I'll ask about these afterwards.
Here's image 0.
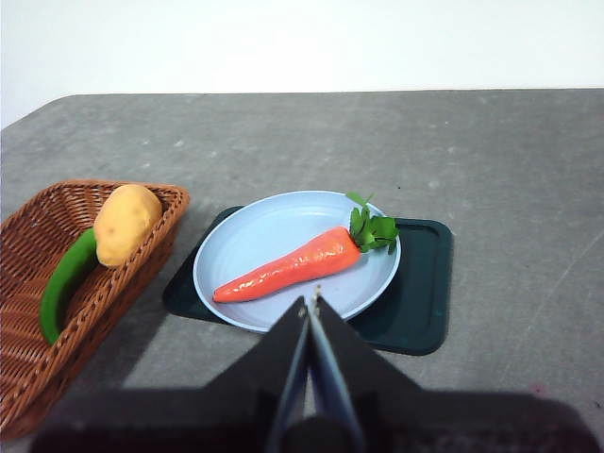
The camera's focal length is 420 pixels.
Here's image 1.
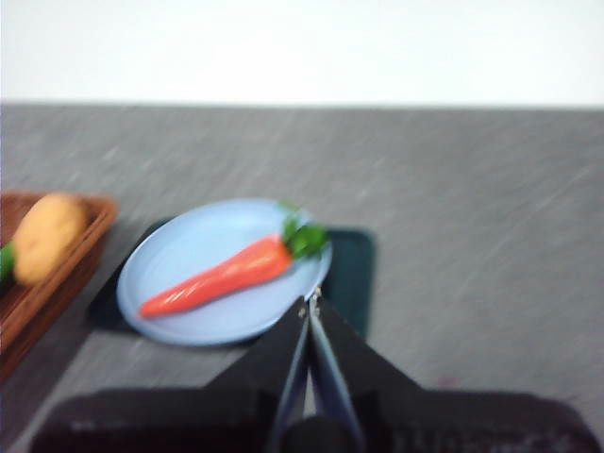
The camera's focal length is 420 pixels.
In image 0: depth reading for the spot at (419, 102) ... 0.690 meters
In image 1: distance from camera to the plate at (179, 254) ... 0.455 meters
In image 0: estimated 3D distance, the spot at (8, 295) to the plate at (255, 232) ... 0.264 meters
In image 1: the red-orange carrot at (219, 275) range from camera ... 0.391 meters
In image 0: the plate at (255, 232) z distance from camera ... 0.463 meters
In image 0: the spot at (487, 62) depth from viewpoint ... 0.667 meters
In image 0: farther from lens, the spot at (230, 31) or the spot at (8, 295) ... the spot at (230, 31)
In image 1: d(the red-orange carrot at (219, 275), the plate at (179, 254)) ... 0.087 meters
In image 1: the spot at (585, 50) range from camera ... 0.646 meters
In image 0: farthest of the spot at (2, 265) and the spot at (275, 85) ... the spot at (275, 85)
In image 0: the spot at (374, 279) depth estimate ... 0.394 meters
